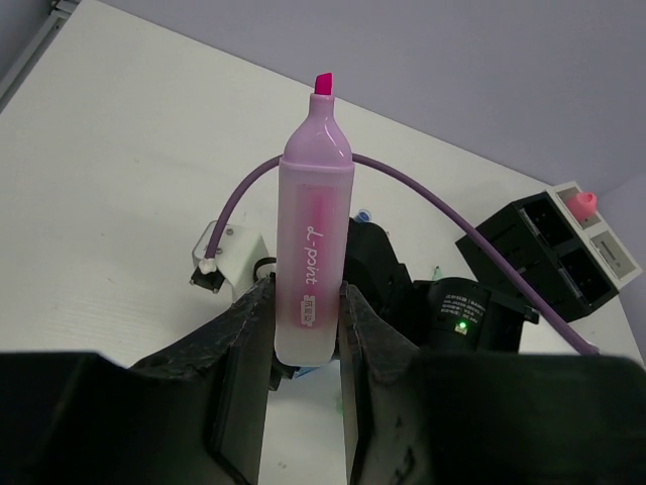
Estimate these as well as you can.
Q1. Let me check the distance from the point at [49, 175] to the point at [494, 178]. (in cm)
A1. ~78.1 centimetres

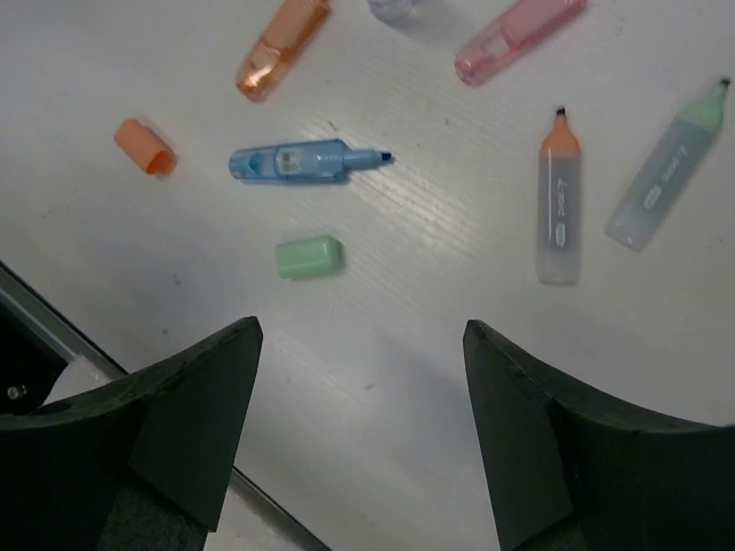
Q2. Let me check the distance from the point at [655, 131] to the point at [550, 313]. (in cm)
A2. ~12.3 centimetres

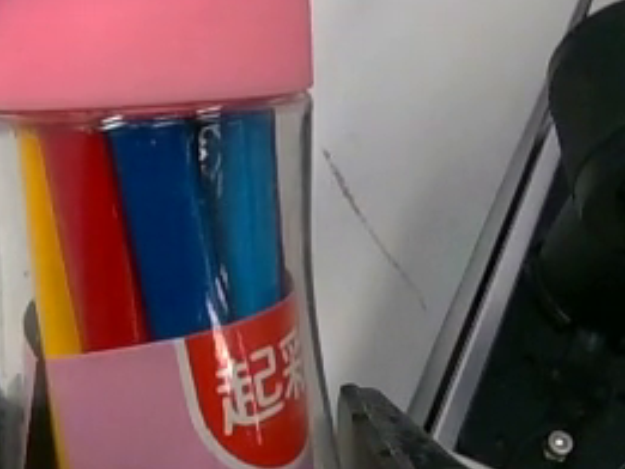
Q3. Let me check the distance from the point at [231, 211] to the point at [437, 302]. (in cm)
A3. ~32.3 centimetres

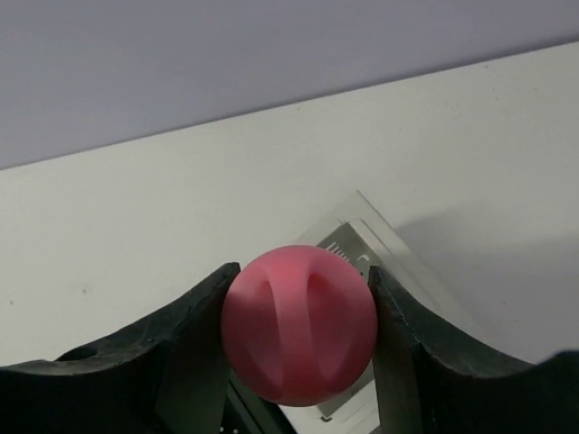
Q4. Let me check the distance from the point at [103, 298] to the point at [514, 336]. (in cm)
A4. ~35.9 centimetres

